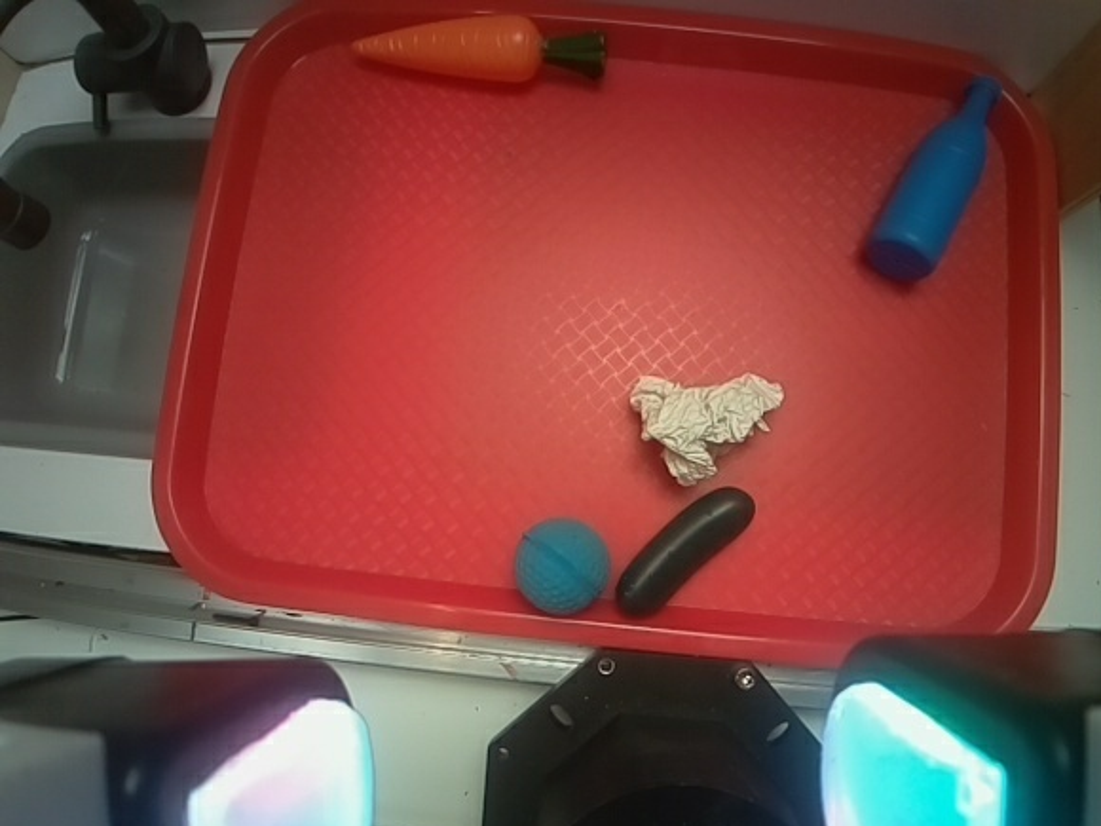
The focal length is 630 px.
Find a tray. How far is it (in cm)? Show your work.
Location: (378, 285)
Endpoints: (182, 283), (1058, 370)
Size in pixels = sqrt((1058 - 182)^2 + (370 - 283)^2) = 880 px
True size: about 42.3 cm
Depth = focal length * true size / size in pixels = 630 * 42.3 / 880 = 30.3 cm
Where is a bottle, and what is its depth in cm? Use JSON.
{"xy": [933, 187], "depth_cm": 28.5}
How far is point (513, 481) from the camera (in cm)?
29.7
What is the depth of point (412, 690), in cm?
29.7
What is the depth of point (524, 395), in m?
0.301
